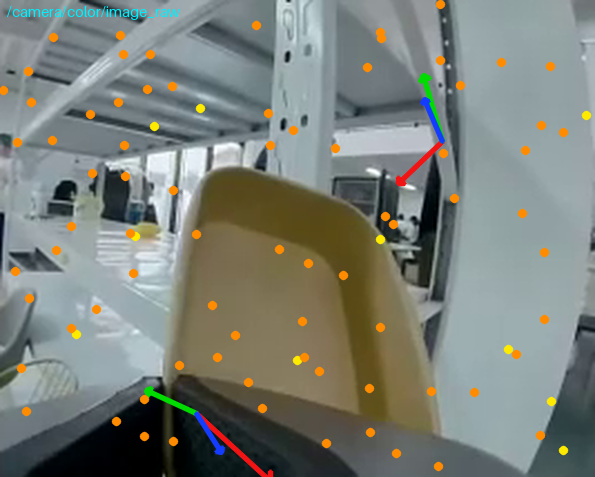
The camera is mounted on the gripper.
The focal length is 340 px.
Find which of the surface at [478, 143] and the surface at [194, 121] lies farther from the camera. surface at [194, 121]
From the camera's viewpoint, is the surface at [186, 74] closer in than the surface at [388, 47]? No.
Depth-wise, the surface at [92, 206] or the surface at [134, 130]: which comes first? surface at [134, 130]
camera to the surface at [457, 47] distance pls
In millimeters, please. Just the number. 702
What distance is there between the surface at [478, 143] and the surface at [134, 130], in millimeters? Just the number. 1061
